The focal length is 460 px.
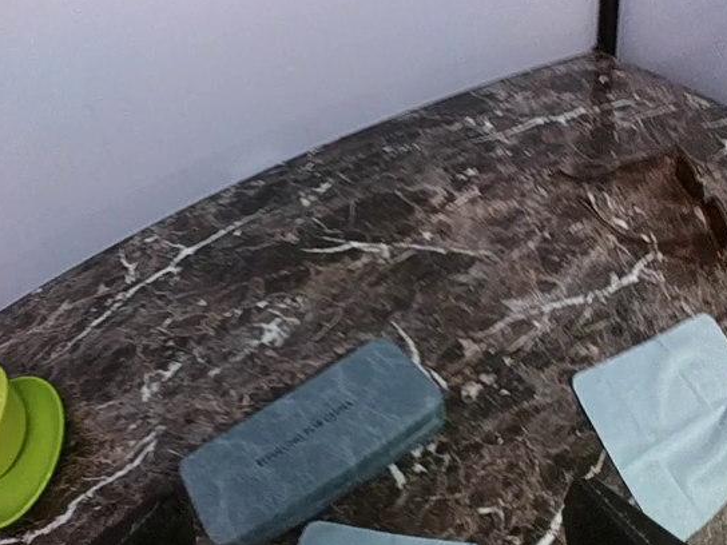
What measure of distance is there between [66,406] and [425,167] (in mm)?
431

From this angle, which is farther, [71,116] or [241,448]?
[71,116]

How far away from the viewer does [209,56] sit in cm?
45.4

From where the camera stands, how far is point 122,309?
0.41 m

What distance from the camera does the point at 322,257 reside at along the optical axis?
1.351ft

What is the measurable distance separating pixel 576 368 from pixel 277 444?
0.20 meters

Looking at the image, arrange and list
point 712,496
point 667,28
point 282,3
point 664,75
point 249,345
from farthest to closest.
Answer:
1. point 664,75
2. point 667,28
3. point 282,3
4. point 249,345
5. point 712,496

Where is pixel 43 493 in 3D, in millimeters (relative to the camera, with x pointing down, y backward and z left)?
(176, -275, 256)

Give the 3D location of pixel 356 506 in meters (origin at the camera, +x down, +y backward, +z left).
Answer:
(0.140, -0.249, 0.005)

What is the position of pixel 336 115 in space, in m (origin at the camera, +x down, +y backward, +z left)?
(-0.205, -0.575, 0.036)

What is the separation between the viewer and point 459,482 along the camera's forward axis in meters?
0.25

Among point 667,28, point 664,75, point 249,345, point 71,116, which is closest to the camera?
point 249,345

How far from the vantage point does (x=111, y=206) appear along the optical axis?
49.2 cm

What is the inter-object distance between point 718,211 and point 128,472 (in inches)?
20.77

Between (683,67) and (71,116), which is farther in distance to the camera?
(683,67)

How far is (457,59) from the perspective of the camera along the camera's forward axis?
61.0 cm

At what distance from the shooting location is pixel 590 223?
383 millimetres

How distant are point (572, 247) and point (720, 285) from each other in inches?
5.49

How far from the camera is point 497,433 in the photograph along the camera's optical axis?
0.27 metres

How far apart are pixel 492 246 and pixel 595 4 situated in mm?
637

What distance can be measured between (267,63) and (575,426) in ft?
1.58

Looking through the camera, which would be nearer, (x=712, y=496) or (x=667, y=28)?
(x=712, y=496)

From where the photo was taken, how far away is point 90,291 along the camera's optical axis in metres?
0.44
